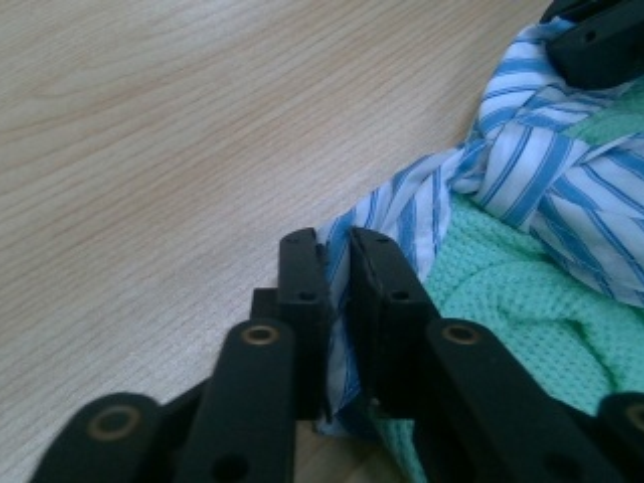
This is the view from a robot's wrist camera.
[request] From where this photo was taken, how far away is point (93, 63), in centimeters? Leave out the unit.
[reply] 13
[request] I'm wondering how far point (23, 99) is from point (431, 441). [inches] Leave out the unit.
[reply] 5
